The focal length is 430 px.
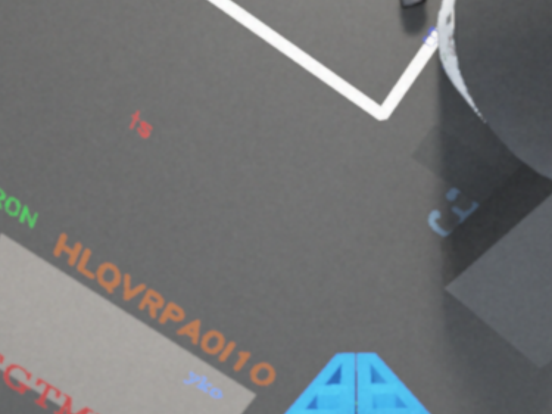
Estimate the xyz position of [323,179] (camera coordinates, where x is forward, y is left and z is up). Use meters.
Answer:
(0.178, -0.020, 0.012)

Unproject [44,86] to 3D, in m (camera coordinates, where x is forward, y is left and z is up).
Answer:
(0.203, 0.096, 0.052)

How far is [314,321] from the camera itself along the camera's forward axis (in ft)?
0.670

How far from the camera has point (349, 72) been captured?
159 mm

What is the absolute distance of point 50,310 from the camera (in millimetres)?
252

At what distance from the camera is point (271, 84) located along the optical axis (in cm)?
17.1

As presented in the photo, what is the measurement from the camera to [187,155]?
19.4 cm

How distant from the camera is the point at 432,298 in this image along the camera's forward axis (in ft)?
0.594

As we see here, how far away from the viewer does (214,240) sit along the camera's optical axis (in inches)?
8.08

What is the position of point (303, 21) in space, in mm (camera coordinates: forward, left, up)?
(158, -11, 68)

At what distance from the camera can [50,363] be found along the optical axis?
0.878 ft

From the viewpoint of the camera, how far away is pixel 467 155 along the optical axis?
0.510 ft
